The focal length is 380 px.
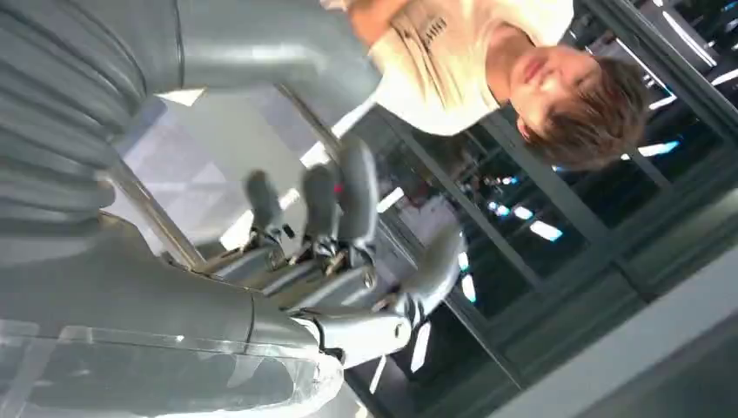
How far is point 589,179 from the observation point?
118.18 inches

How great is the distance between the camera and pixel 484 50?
2.524 feet

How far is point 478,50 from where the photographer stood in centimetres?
77.1

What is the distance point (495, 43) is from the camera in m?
0.763

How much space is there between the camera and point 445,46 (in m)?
0.775

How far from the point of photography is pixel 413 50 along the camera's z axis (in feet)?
2.555
